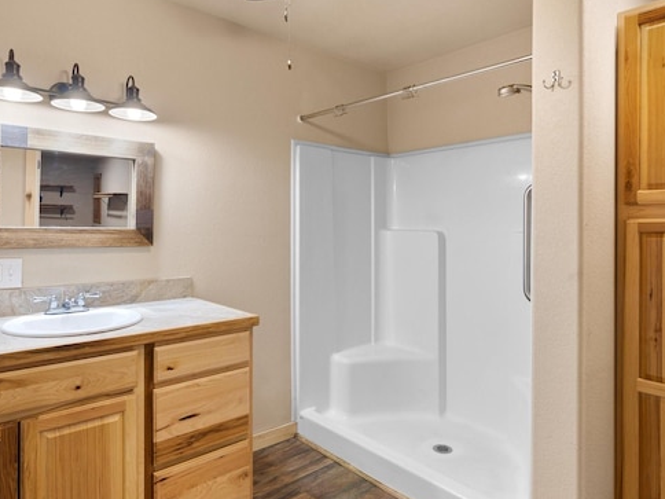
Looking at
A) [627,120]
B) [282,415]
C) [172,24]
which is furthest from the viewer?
[282,415]

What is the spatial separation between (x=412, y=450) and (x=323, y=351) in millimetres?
768

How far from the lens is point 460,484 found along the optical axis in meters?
2.09

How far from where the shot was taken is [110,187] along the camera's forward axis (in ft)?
6.68

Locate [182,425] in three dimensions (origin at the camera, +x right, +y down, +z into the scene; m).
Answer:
(-0.57, 0.66, 1.72)

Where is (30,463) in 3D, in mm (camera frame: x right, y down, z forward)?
(-920, 650, 1392)

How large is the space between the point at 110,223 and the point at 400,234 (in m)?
1.87

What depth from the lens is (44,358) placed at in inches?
54.4

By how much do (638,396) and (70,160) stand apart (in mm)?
2389

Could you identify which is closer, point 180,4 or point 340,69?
point 180,4

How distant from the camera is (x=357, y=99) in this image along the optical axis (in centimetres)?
311

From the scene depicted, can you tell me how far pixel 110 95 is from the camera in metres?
2.01

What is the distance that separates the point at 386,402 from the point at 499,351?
77cm

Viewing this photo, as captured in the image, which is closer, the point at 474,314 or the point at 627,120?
the point at 627,120

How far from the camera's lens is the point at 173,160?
7.28 feet

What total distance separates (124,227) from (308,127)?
1.28 meters

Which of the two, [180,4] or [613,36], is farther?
[180,4]

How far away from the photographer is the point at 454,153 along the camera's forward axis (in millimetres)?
2903

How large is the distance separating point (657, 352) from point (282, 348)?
1.85m

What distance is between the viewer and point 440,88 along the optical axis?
9.65 ft

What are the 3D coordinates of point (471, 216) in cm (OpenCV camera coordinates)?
(87, -21, 285)

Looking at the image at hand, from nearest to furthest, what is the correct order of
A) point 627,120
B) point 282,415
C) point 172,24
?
point 627,120, point 172,24, point 282,415

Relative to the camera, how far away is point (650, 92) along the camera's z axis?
1543 millimetres
